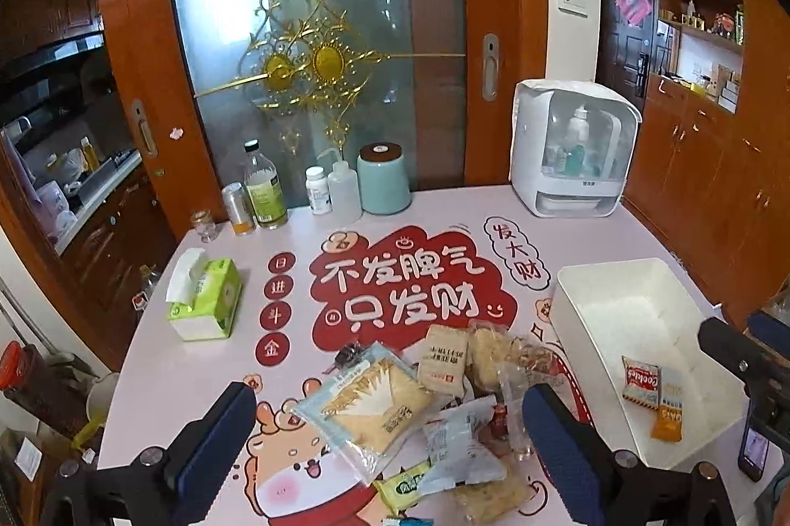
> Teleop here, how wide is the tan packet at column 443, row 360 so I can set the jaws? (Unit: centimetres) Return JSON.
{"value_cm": 6.1}
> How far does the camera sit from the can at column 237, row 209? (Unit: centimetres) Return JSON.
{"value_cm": 67.1}
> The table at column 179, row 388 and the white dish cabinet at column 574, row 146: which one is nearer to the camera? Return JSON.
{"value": "table"}
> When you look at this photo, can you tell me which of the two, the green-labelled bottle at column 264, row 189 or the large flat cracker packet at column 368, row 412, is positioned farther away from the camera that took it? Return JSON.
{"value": "green-labelled bottle"}
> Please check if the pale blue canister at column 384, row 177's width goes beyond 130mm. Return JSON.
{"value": false}
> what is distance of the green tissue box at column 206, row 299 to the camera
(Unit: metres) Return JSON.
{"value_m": 0.480}
